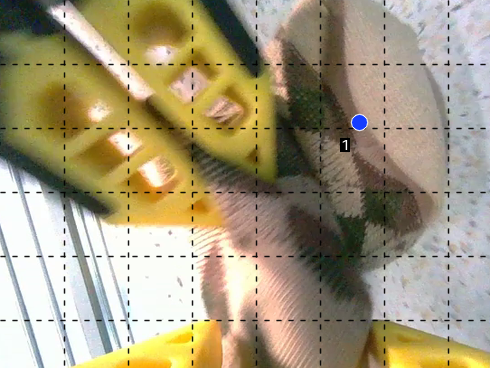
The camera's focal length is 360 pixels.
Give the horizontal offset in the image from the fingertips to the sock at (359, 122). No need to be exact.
20 mm to the right.
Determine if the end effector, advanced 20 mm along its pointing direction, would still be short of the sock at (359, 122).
Yes.
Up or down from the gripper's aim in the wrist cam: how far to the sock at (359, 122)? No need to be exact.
48 mm up.
